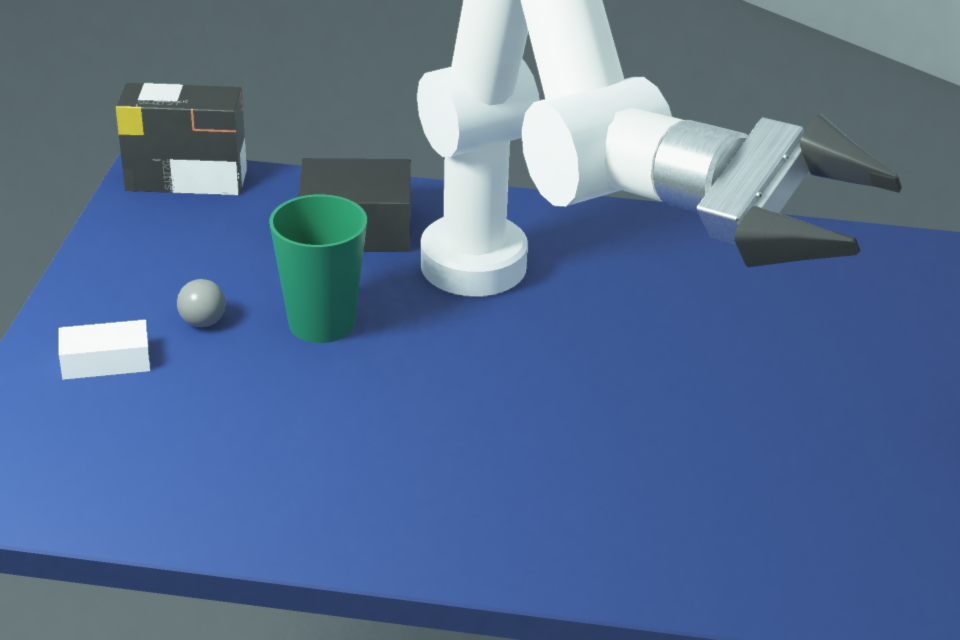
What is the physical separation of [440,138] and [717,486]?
392 millimetres

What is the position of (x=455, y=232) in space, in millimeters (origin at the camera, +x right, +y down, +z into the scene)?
(-22, -80, 1585)

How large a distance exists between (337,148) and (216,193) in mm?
1781

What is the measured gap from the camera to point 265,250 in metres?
1.653

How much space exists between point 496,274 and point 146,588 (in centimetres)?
45.1

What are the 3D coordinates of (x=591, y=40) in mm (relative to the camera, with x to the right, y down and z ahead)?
(80, -200, 1242)

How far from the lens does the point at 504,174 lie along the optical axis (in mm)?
1559

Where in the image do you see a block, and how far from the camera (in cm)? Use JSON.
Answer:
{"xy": [103, 349], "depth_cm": 147.6}

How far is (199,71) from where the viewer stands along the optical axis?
3748mm

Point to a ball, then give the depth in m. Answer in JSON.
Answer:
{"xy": [201, 303], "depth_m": 1.522}

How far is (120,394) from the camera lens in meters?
1.469

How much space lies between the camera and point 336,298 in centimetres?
150.5

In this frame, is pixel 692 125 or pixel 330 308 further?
pixel 330 308

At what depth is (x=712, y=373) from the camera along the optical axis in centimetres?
151.5

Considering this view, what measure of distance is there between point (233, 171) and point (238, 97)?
7.3 centimetres

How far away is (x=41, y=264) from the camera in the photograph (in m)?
3.135

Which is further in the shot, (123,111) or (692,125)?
(123,111)

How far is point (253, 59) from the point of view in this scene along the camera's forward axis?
3799 millimetres

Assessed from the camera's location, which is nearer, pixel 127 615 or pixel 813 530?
pixel 813 530
